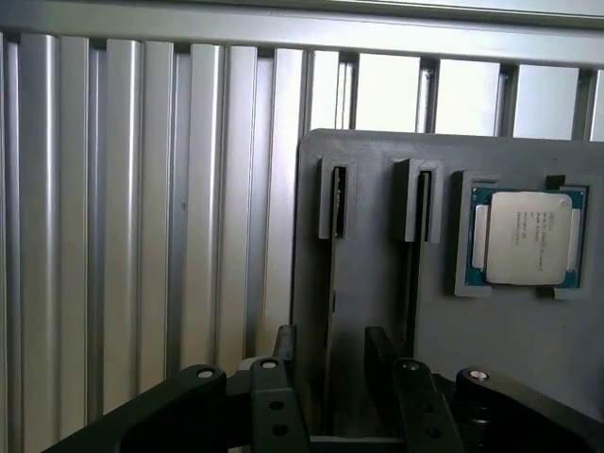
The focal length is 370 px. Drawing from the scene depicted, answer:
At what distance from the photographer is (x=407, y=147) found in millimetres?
175

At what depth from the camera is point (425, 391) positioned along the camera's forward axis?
92 millimetres

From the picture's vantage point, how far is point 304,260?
182 mm

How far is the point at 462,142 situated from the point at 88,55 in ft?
0.60

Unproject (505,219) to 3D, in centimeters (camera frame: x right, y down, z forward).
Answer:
(9.1, -0.5, 16.4)

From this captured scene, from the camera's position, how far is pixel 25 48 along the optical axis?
6.88 inches

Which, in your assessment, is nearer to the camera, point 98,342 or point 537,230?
point 537,230

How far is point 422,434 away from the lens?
74 mm

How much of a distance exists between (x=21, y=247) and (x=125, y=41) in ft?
0.37

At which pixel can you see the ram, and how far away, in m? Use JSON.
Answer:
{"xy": [332, 284], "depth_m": 0.170}

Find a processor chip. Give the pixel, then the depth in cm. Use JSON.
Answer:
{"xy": [524, 237], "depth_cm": 16.5}

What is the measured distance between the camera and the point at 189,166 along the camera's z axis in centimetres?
18.2

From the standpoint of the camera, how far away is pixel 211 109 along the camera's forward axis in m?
0.18

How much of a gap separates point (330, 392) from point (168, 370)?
0.274ft

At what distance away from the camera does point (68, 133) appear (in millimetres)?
179

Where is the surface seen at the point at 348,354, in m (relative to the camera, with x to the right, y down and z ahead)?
(0.023, 0.061, 0.182)

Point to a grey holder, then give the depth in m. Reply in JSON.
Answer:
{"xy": [368, 284], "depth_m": 0.180}

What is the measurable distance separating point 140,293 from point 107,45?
0.398ft
